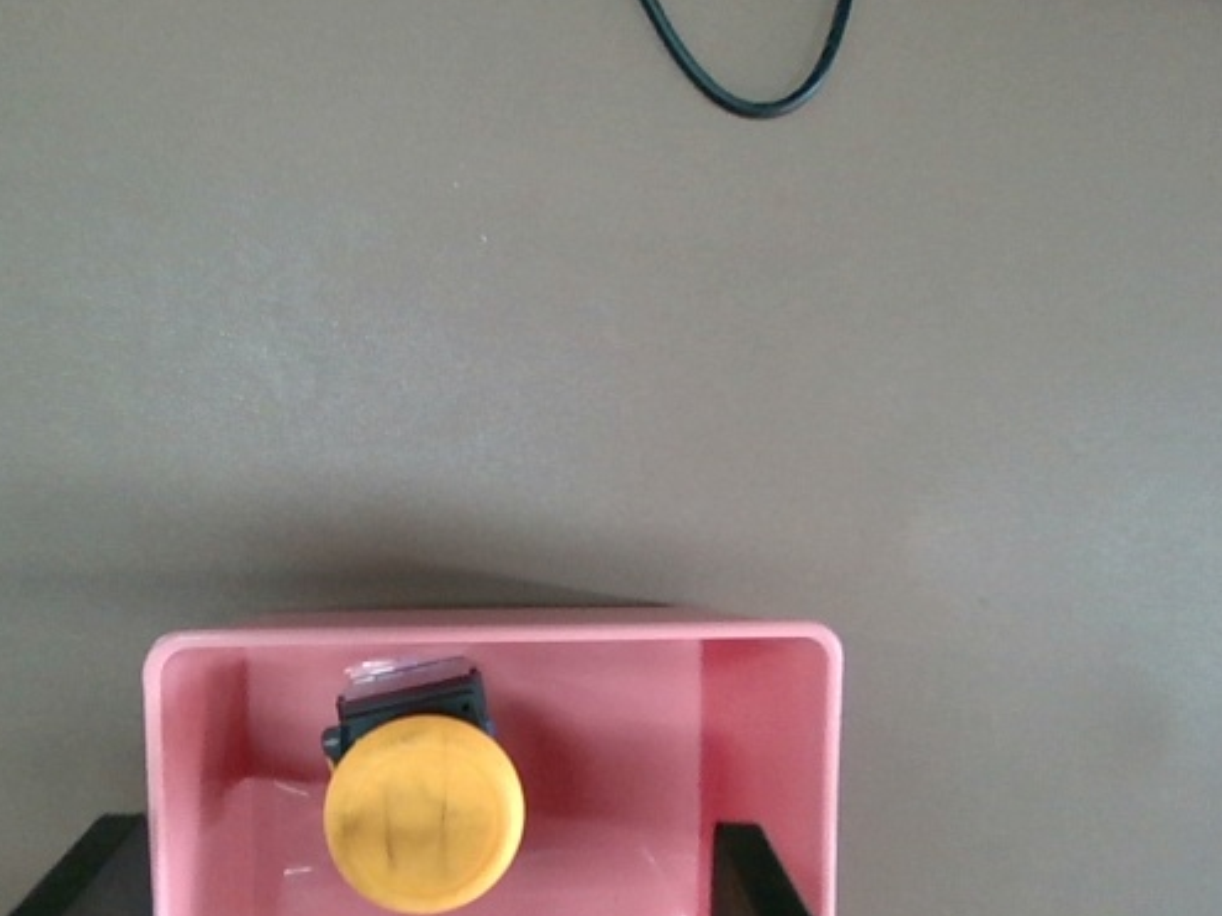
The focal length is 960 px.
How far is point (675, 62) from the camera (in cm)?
26.7
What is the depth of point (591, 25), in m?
0.264
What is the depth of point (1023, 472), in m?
0.282
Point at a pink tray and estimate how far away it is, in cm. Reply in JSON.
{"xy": [652, 727], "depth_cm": 27.0}
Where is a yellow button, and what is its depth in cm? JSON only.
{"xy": [423, 796], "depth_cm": 18.3}
